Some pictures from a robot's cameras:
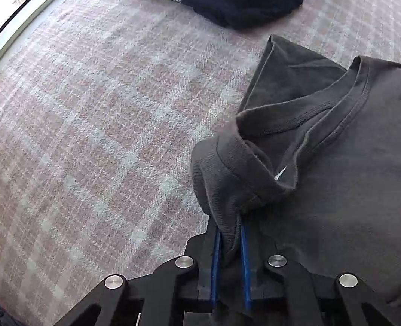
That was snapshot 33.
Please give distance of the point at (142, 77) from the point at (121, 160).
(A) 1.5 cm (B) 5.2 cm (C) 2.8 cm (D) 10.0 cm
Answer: D
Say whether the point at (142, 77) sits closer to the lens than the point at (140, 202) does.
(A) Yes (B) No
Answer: B
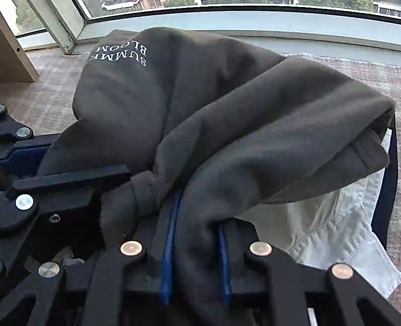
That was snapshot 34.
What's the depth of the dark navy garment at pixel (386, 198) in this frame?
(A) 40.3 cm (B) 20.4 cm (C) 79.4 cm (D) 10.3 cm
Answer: B
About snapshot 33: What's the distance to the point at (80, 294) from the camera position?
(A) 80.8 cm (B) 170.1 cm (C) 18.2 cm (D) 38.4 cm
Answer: C
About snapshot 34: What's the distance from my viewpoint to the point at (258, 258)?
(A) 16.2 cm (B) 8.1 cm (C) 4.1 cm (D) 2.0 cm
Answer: B
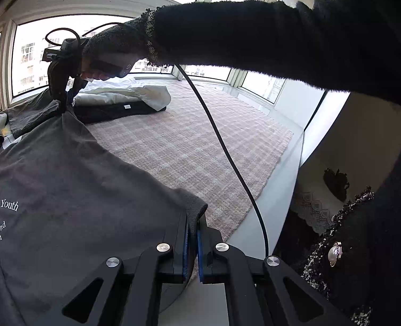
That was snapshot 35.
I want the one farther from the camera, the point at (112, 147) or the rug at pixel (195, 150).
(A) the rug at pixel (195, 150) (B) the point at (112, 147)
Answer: A
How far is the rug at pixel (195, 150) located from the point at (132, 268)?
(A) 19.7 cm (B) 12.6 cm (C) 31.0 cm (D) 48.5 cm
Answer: C
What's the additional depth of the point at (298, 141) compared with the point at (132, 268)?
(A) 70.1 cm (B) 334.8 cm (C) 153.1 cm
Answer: A
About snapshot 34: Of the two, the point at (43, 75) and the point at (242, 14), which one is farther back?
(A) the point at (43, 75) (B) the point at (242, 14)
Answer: A
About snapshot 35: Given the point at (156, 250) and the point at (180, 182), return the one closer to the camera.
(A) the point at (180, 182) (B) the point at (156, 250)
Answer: B
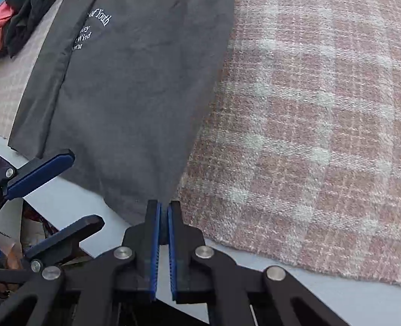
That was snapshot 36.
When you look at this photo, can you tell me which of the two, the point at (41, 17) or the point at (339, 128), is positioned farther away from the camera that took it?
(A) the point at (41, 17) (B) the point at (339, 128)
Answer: A
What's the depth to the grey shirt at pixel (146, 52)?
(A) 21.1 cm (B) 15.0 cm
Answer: A
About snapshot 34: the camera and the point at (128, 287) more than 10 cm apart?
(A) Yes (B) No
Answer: B
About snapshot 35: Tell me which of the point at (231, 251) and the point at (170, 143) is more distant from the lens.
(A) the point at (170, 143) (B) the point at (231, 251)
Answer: A
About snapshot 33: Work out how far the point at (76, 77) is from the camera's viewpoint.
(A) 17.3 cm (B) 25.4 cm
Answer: B
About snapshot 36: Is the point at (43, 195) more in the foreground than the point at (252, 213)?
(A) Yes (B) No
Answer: B
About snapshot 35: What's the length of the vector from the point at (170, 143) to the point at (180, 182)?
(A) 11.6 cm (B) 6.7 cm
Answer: A
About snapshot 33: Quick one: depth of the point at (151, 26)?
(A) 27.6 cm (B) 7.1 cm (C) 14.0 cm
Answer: A
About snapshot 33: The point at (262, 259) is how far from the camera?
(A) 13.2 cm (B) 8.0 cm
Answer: B
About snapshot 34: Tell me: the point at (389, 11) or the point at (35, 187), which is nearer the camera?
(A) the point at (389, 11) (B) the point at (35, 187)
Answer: B
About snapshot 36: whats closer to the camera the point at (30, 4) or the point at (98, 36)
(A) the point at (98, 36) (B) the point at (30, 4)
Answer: A
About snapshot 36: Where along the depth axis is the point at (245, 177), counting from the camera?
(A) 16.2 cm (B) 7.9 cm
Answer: A
